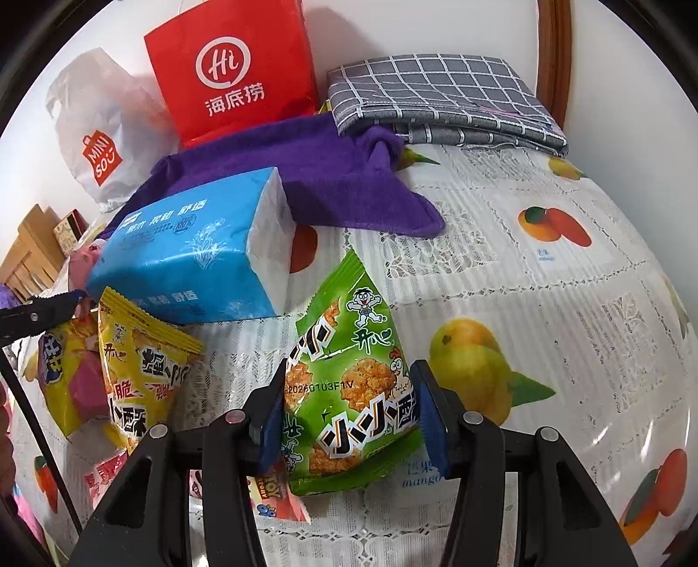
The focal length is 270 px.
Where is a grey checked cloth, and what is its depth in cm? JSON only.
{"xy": [432, 97], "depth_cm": 27.2}
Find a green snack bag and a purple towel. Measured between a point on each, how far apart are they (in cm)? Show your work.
Green snack bag: at (350, 398), depth ~ 8.6 cm
Purple towel: at (338, 182), depth ~ 17.9 cm
Gap across the image ~ 11.7 cm
Depth gap = 17.9 - 8.6 = 9.3 cm
Total distance = sqrt(gap across the image**2 + depth gap**2) = sqrt(11.7**2 + 9.3**2) = 14.9 cm
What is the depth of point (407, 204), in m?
0.181
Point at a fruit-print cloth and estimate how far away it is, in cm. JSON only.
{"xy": [570, 331], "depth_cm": 12.5}
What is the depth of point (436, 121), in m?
0.248
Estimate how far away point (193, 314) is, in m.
0.151
